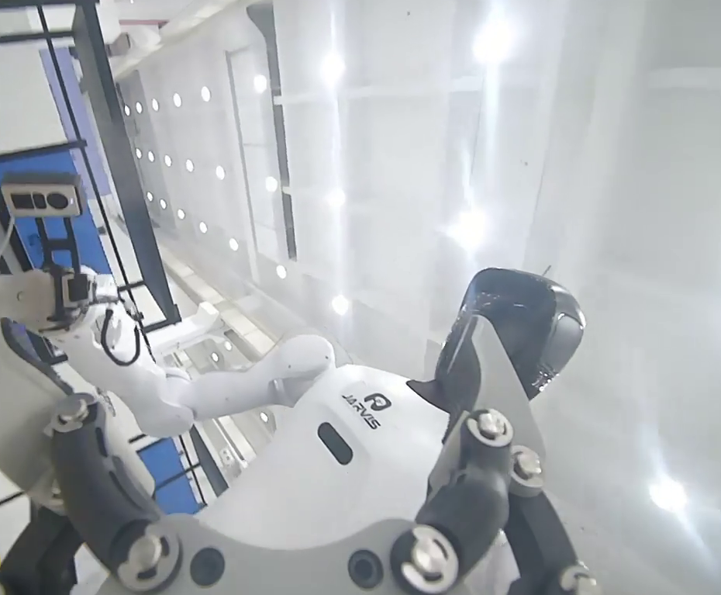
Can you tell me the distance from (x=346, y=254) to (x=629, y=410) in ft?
11.392

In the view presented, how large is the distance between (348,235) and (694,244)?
3.510 metres

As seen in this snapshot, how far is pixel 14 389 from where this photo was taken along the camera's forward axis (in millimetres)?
69

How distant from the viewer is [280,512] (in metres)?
0.438

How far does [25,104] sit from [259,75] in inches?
149.07

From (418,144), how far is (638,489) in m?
4.057

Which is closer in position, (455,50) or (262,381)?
(262,381)

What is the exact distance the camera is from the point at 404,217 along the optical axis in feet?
16.369

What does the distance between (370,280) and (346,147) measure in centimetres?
182.8

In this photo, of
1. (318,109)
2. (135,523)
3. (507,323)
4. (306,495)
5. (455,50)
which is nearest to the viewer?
(135,523)

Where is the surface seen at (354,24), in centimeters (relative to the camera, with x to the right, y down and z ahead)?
(-5.7, -346.6, 473.3)

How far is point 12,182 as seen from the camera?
0.875 ft

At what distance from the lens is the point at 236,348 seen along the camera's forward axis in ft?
19.843

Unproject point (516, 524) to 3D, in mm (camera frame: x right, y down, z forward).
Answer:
(33, 48, 82)

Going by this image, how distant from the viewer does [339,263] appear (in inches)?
213.15

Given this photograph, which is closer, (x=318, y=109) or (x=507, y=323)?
(x=507, y=323)

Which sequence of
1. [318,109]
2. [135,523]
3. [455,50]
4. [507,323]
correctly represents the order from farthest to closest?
[318,109], [455,50], [507,323], [135,523]

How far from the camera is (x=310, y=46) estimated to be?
4.915 m

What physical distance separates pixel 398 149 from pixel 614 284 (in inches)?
109.85

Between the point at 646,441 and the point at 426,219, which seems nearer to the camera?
the point at 646,441

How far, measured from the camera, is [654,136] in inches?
118.99

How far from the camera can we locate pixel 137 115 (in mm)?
6321

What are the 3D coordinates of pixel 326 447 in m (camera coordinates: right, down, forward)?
(-0.043, 0.197, 0.481)
